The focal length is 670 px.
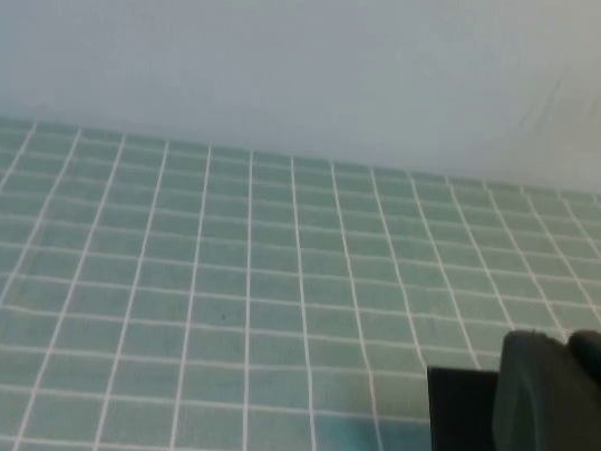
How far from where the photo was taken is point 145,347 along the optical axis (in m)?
0.523

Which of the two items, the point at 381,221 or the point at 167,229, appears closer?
the point at 167,229

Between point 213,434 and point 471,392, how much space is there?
0.177 meters

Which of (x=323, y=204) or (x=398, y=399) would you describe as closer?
(x=398, y=399)

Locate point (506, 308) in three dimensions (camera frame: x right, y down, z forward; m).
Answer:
(0.197, 0.079, 0.643)

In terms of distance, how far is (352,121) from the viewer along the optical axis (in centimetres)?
81.6

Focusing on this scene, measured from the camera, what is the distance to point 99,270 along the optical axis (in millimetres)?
592

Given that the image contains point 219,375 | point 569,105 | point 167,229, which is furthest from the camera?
point 569,105

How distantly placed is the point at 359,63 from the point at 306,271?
26.9 centimetres

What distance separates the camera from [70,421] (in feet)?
1.491

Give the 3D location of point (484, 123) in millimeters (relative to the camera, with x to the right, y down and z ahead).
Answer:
(224, -124, 826)

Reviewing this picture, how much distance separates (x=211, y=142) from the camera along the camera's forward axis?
2.705 ft

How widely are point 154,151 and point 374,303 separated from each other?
33.6 cm

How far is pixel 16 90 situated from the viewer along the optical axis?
782mm

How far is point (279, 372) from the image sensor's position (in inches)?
20.60

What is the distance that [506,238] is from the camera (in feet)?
2.477

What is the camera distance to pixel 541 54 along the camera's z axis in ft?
2.526

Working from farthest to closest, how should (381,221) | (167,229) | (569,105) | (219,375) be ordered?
1. (569,105)
2. (381,221)
3. (167,229)
4. (219,375)

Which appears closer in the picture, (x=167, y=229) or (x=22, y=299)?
(x=22, y=299)

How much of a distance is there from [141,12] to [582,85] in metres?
0.509

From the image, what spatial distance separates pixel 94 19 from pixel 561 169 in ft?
1.943

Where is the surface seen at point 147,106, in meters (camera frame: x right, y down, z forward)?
(-0.179, -0.140, 0.797)

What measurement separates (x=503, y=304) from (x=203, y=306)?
0.288 metres
